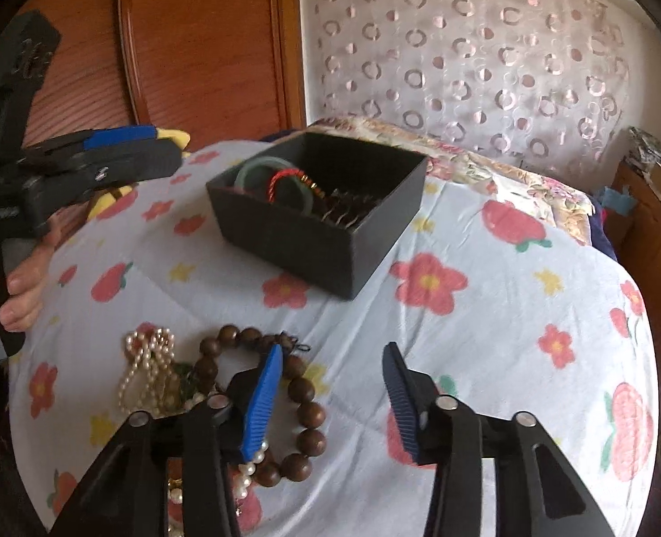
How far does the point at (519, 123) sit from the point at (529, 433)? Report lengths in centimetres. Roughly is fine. Roughly 202 cm in a straight line.
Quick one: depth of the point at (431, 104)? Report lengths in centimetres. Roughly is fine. The point at (431, 104) sits about 158 cm away.
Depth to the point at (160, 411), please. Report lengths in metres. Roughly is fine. Approximately 0.12 m.
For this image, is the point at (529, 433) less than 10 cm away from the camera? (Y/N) Y.
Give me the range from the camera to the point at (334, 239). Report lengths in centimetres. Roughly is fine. Its depth is about 14 cm.
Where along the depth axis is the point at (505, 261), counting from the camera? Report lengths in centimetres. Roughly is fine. That's 19 cm.
